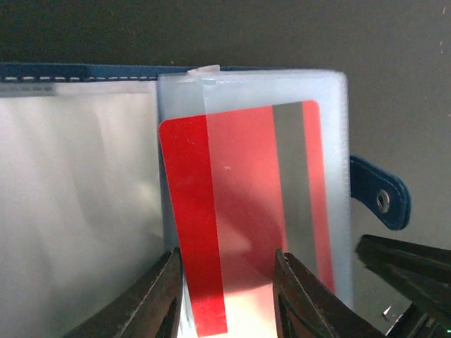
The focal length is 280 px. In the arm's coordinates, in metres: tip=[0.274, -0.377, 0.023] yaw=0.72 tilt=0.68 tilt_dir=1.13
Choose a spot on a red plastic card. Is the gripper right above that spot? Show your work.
Red plastic card: pixel (247, 197)
Where the gripper would land: (227, 266)
Offset right in the image ≈ 0.003 m
Offset up in the image ≈ 0.025 m
Image right, in the arm's axes = (cos(yaw), sin(yaw)) = (cos(0.72), sin(0.72)) = (0.752, 0.659)
Image up, in the arm's axes = (-sin(yaw), cos(yaw)) = (-0.659, 0.752)
Move = offset right · image right + offset up · image up = 0.003 · (0.752, 0.659) + 0.025 · (-0.659, 0.752) = (-0.014, 0.021) m
New position = tip + move = (0.274, -0.377) + (-0.014, 0.021) = (0.260, -0.356) m
Length of the move = √((-0.014)² + 0.021²) = 0.025 m
Lined up (within 0.02 m)? 0.025 ≥ 0.02, so no
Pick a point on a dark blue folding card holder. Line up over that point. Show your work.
Dark blue folding card holder: pixel (247, 84)
Where the gripper would land: (227, 266)
Offset right in the image ≈ 0.005 m
Offset up in the image ≈ 0.060 m
Image right, in the arm's axes = (cos(yaw), sin(yaw)) = (cos(0.72), sin(0.72)) = (0.752, 0.659)
Image up, in the arm's axes = (-sin(yaw), cos(yaw)) = (-0.659, 0.752)
Move = offset right · image right + offset up · image up = 0.005 · (0.752, 0.659) + 0.060 · (-0.659, 0.752) = (-0.036, 0.048) m
New position = tip + move = (0.274, -0.377) + (-0.036, 0.048) = (0.238, -0.329) m
Length of the move = √((-0.036)² + 0.048²) = 0.060 m
Lined up before the move (within 0.02 m)? 0.060 ≥ 0.02, so no
